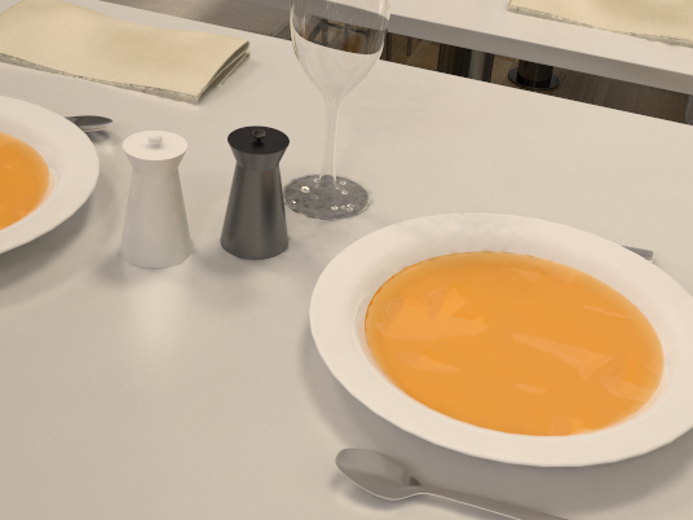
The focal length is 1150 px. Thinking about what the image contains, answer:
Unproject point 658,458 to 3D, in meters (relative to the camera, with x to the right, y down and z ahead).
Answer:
(0.22, 0.14, 0.81)

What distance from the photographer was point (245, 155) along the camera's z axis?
94 centimetres

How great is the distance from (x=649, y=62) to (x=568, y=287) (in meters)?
0.59

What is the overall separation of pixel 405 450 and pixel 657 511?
18 centimetres

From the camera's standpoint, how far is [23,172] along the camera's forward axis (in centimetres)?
104

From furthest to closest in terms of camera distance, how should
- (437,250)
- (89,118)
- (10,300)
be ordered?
(89,118) → (437,250) → (10,300)

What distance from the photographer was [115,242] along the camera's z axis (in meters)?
1.00

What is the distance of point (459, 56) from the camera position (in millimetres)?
1991

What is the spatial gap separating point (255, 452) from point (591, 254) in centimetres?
35

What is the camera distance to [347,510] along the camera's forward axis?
0.75 m

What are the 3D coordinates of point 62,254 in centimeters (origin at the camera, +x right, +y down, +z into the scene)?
(-23, -1, 98)

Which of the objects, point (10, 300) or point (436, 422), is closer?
point (436, 422)

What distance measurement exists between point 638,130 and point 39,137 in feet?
2.09

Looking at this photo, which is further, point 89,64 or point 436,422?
point 89,64

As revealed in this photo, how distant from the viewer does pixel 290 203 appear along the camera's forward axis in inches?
42.0

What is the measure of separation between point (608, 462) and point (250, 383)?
27cm

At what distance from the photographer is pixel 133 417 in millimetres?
816

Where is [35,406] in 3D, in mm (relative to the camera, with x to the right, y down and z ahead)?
(-213, 101, 820)

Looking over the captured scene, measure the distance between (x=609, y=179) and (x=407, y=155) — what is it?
21 cm

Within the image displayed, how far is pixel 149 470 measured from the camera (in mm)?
775

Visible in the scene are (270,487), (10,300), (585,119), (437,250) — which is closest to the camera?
(270,487)

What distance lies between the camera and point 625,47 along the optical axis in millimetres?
1469

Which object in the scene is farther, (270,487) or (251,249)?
(251,249)
